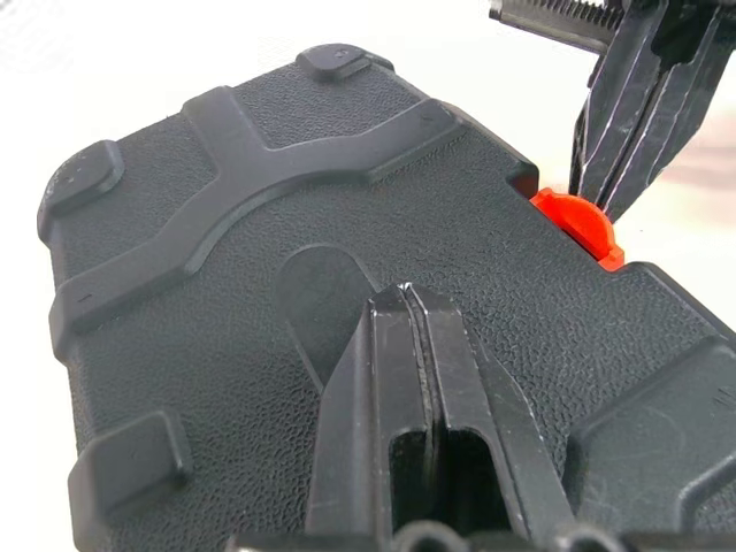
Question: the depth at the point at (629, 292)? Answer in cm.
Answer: Around 10.0 cm.

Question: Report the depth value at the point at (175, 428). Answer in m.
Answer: 0.098 m or so.

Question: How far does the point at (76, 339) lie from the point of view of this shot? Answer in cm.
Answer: Around 11.7 cm.

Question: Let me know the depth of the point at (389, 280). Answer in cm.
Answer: Around 11.4 cm.

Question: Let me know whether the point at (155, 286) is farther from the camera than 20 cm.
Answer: nope

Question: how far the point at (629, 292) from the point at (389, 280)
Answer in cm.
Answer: Just about 5.4 cm.

